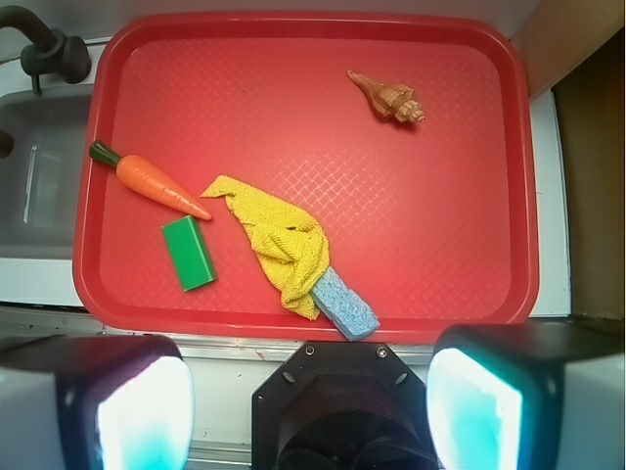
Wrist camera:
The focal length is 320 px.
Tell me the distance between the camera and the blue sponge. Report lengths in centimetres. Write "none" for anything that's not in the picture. 24.8
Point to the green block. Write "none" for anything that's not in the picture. (189, 254)
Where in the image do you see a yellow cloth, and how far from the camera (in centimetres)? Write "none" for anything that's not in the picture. (279, 240), 25.3 cm
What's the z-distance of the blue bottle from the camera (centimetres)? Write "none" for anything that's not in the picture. none
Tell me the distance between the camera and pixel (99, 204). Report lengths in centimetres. 29.0
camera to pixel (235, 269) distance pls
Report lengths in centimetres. 28.3
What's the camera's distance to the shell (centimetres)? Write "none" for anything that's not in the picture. 27.5
